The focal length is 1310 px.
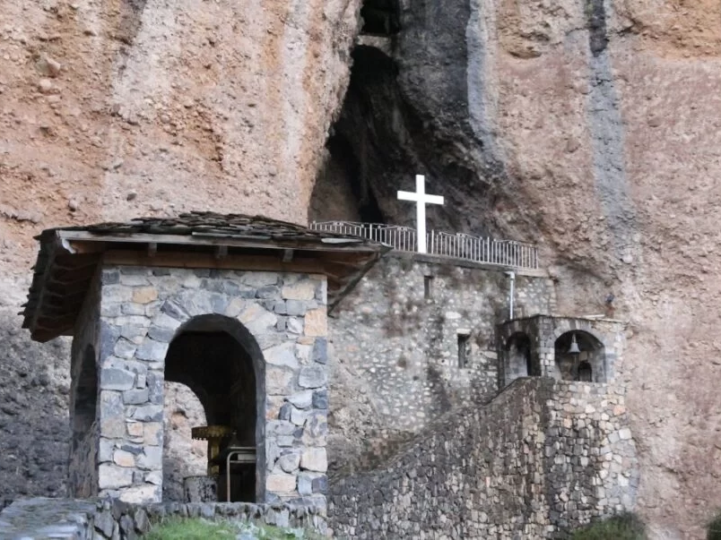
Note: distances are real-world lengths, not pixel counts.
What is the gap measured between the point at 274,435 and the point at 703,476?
13753mm

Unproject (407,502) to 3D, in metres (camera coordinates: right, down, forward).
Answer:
(0.68, 3.37, 18.92)

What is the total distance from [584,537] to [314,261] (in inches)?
445

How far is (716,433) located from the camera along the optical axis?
73.4ft

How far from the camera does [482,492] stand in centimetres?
2013

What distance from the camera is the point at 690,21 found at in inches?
953

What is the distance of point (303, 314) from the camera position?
34.6ft

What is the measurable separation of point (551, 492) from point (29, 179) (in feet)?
31.3

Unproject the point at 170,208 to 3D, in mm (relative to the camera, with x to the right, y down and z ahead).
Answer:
(-2971, -969, 20526)

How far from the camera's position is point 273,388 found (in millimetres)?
10315

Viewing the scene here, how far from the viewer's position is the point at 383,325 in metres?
21.9

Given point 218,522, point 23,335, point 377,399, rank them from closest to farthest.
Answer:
point 218,522, point 23,335, point 377,399

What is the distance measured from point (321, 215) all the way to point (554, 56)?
5838 millimetres

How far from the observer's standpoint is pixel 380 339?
21.8 meters

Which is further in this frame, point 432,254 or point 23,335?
point 432,254

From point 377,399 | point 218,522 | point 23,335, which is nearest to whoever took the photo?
point 218,522

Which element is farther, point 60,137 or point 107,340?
point 60,137

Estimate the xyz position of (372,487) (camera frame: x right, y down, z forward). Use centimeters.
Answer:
(17, 308, 1853)

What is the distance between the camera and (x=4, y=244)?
61.4ft

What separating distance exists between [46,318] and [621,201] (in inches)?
550

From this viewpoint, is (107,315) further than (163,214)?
No

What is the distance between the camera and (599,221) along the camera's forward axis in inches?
940

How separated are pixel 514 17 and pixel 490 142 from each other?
2.49m
